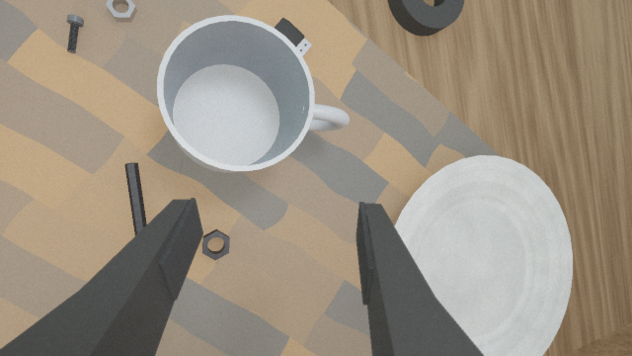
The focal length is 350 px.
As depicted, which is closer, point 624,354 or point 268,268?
point 268,268

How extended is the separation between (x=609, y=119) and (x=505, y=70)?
16.6cm

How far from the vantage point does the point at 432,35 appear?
0.34 meters

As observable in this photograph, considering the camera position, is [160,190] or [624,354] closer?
[160,190]

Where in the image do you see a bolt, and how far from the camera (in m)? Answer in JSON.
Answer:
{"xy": [73, 31], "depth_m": 0.236}

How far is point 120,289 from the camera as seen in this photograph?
0.09 meters

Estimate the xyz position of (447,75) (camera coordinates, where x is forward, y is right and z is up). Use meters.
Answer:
(0.342, 0.128, 0.100)

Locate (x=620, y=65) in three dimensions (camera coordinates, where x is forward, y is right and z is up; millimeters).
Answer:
(423, 367, 135)

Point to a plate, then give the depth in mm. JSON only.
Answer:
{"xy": [493, 252], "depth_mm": 356}

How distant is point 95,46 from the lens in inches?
9.68

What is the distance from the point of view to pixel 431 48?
13.22 inches

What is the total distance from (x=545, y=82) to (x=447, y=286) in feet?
0.81

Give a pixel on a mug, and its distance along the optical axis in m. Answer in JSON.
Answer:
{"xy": [239, 95], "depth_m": 0.274}

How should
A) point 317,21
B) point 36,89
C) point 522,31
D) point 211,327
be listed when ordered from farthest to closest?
point 522,31 > point 317,21 > point 211,327 > point 36,89

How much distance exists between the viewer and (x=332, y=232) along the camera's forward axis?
0.30 meters

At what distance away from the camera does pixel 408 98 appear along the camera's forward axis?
328 millimetres

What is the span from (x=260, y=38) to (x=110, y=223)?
0.17 metres

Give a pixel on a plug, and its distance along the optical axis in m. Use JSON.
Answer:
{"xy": [293, 36], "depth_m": 0.283}

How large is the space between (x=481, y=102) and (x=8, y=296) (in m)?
0.42

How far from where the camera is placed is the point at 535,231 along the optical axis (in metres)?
0.37

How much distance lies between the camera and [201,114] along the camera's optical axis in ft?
0.87

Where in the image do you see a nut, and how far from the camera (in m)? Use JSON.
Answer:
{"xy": [215, 253], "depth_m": 0.265}
